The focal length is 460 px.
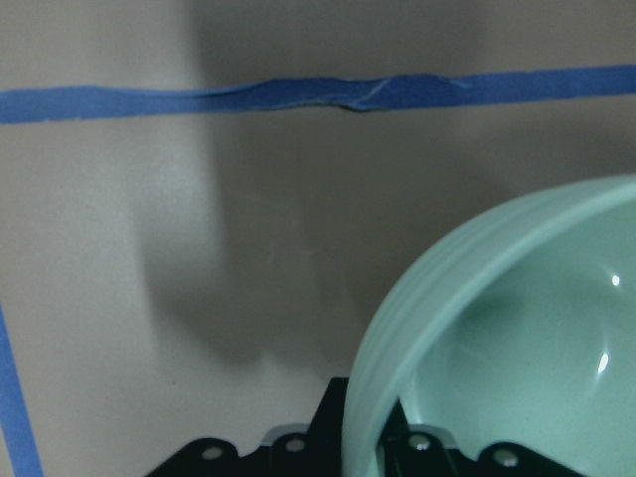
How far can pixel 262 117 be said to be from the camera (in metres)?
0.147

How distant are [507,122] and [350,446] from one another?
0.114m

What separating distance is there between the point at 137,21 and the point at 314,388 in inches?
5.32

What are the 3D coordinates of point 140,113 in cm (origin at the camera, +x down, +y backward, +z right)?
(-3.9, -14.3, -5.6)

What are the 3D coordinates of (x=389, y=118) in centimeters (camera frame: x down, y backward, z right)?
(-4.0, -15.1, 2.2)

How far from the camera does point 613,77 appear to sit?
15.6 cm

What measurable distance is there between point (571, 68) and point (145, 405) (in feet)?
0.620

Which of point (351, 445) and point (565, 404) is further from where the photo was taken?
point (565, 404)

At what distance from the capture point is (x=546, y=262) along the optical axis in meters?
0.153

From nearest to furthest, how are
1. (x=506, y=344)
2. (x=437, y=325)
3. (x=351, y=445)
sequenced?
(x=351, y=445), (x=437, y=325), (x=506, y=344)

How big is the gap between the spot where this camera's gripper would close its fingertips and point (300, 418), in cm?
2.6

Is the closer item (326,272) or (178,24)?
(178,24)

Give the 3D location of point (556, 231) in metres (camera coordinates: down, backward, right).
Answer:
(-0.003, -0.144, 0.074)

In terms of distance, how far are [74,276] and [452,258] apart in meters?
0.123

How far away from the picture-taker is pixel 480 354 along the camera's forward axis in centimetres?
16.0

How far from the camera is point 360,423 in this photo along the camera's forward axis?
0.121m

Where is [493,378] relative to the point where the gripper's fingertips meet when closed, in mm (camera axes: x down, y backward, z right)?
(-9, -3, 49)

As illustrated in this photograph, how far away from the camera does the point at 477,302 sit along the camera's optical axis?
155 millimetres

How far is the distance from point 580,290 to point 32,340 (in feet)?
0.616

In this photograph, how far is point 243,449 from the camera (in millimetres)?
175

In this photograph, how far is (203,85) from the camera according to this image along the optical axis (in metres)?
0.142

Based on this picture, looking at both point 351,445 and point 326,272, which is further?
point 326,272

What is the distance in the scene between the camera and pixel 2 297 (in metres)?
0.152

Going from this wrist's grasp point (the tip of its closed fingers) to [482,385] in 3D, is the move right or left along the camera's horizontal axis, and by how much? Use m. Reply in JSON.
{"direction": "right", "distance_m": 0.045}

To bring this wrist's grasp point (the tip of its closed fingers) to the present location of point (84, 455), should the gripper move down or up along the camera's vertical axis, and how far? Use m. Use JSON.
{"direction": "down", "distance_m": 0.022}

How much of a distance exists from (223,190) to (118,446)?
10.4 centimetres

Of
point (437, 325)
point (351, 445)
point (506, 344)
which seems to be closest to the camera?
point (351, 445)
